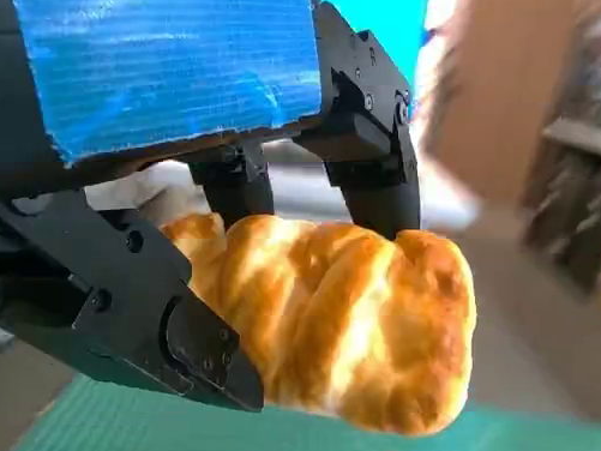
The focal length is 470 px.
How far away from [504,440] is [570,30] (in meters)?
2.939

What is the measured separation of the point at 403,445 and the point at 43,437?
285 mm

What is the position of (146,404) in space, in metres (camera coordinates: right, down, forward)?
(-0.130, 0.152, 0.410)

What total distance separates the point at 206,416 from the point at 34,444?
0.126 meters

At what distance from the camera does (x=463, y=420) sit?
0.445 meters

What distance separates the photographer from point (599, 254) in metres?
2.280

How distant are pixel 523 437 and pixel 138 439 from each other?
0.340 metres

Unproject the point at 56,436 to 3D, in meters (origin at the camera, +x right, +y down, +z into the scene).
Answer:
(-0.183, 0.158, 0.366)

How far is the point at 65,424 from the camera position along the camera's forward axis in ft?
1.240

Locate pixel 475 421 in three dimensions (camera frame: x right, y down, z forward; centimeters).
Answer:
(16.6, 18.6, 44.6)

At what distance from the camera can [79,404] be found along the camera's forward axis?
1.307 feet

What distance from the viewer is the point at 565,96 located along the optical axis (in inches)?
107.23

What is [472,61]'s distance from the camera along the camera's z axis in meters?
3.160

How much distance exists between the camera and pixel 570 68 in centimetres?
267.7

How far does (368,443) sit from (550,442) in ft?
0.577

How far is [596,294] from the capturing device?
224.7 cm

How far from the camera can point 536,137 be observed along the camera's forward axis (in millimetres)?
2903
